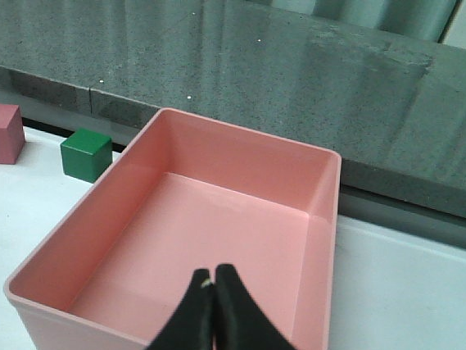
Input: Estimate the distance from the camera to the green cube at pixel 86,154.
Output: 52.4 cm
